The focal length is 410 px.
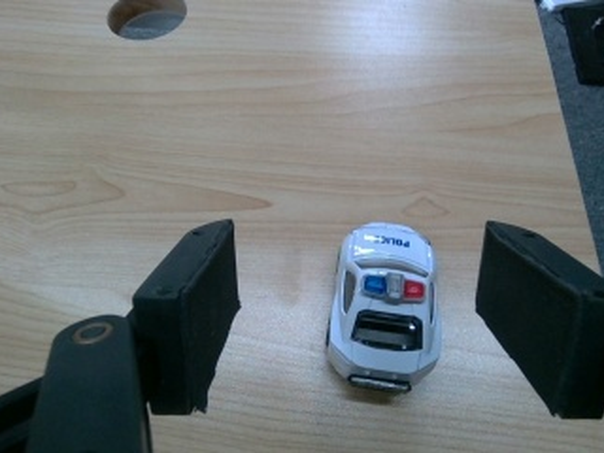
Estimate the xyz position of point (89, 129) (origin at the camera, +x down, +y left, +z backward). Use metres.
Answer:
(-0.052, 0.113, -0.224)

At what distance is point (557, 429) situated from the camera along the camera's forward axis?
0.487 feet

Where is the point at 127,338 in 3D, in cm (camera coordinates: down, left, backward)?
(1.8, 2.8, -6.7)

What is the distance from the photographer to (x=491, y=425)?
15.0cm

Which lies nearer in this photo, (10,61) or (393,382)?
(393,382)

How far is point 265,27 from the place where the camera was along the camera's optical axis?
257 mm

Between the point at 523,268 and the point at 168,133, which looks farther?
the point at 168,133

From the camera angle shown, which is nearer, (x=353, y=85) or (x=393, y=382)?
(x=393, y=382)

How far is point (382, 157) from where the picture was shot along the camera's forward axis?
0.208m

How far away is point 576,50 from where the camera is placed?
1089mm

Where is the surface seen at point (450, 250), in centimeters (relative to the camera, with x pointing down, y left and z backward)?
(1.1, -6.8, -18.4)

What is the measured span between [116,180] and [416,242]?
148mm

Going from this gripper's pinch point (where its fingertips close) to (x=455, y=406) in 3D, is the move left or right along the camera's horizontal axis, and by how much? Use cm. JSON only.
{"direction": "right", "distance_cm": 4.5}

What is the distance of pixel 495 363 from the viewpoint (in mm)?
160

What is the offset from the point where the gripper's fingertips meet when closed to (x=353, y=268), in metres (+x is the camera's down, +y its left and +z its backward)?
(0.009, -0.005, -0.038)

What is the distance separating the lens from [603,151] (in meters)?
0.963

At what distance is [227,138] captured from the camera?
0.712 ft

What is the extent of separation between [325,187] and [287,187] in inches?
0.73

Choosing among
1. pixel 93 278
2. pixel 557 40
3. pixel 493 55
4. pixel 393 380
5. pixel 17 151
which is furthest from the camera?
pixel 557 40

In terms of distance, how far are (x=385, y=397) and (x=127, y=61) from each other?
231 mm

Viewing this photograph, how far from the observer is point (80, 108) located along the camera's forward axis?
0.757ft

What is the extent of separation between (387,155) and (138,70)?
6.03 inches

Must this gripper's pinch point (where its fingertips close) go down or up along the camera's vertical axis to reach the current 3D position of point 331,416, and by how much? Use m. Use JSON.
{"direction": "down", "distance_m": 0.065}

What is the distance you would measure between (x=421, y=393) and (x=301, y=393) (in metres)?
0.047

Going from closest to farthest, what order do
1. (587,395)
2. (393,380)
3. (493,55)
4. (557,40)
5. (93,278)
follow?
(587,395), (393,380), (93,278), (493,55), (557,40)

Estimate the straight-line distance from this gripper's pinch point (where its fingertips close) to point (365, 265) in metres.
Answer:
0.044

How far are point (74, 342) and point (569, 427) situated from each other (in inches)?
6.67
